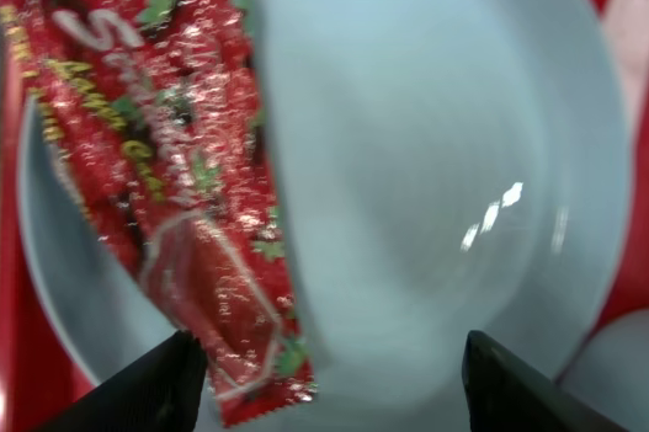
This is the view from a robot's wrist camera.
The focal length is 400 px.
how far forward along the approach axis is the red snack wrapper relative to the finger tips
Roughly 0.031 metres.

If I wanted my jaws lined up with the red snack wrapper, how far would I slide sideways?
Left 0.048 metres.

